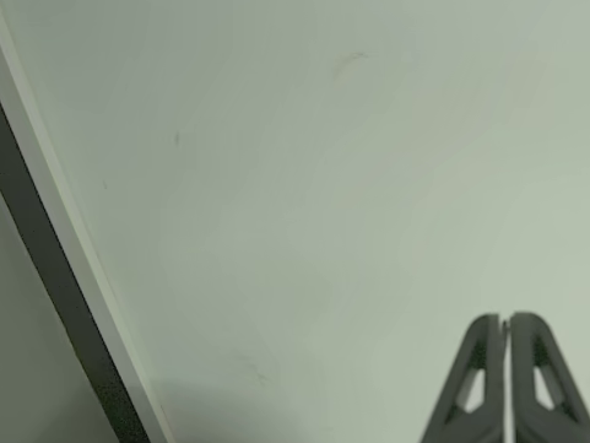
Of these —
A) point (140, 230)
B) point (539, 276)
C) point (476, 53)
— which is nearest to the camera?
point (476, 53)

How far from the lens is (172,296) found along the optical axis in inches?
29.45

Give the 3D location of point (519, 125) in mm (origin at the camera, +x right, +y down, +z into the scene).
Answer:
(202, -92, 534)

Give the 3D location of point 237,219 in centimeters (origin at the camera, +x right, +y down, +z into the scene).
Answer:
(-5.5, -0.1, 67.1)

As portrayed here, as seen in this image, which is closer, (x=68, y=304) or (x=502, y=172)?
(x=502, y=172)

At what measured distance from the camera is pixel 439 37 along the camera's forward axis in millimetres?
522

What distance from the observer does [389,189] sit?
605mm

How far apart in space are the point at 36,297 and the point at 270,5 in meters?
0.43

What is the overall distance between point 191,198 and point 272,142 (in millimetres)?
112

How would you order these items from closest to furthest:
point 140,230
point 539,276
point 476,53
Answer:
point 476,53 < point 539,276 < point 140,230

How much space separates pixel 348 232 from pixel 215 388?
11.88 inches

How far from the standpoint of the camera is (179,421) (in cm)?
85.2

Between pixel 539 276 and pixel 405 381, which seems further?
pixel 405 381

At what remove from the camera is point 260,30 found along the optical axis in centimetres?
56.9

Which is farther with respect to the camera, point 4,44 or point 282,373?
point 282,373

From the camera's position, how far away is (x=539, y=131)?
53.1cm

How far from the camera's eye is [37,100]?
668mm

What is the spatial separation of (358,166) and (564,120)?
0.664ft

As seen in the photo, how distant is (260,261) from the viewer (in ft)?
2.26

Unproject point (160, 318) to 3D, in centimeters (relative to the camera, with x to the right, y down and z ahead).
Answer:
(-15.1, 11.5, 76.8)

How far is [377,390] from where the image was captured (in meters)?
0.74

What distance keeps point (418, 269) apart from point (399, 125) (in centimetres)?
16.0

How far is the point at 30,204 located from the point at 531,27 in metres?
0.54
